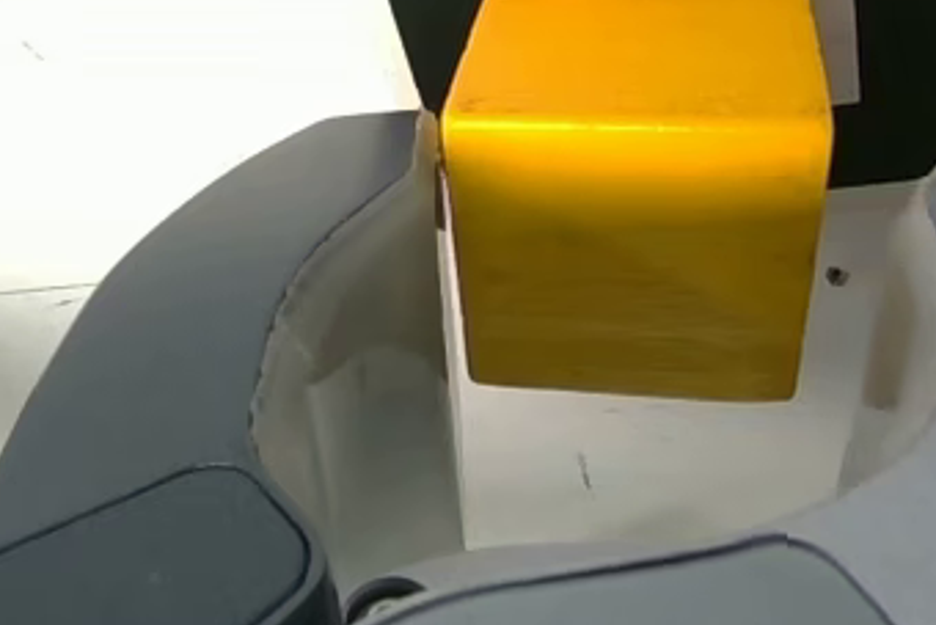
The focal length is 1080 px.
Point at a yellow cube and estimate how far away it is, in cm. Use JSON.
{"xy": [640, 117], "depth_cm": 11.2}
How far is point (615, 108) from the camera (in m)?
0.113
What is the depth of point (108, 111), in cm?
22.4
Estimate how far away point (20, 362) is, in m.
0.278
